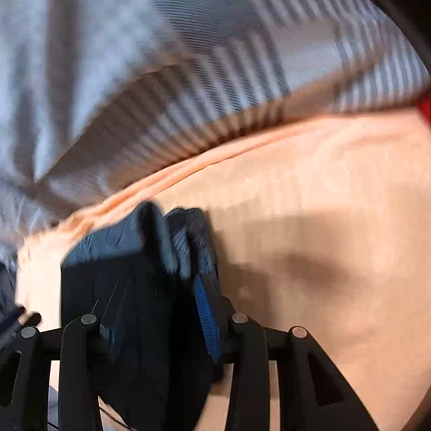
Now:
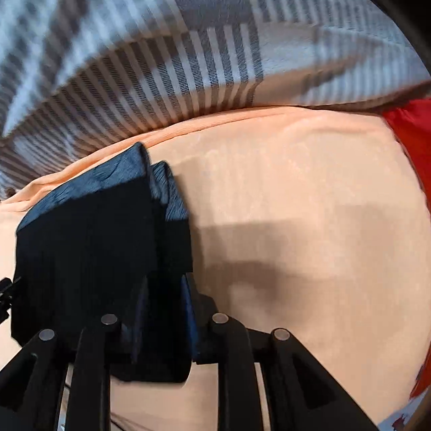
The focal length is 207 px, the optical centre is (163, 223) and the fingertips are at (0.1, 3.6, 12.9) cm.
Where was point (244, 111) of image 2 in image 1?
[276, 130]
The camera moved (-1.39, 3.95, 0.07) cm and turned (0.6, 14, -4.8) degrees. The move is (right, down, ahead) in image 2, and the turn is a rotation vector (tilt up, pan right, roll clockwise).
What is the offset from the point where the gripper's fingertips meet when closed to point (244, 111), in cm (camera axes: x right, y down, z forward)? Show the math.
Same point in image 1: (276, 130)
Lens distortion: too large to triangulate
Depth by eye ≈ 18.7 cm
Right of the camera ≈ 8.7 cm
Down from the camera ≈ -12.1 cm
Offset = (right, down, depth) - fingertips = (8.7, -12.1, 18.7) - (0.1, 3.6, 12.9) = (8.6, -15.7, 5.8) cm
Would the fingertips close on that exact spot? no
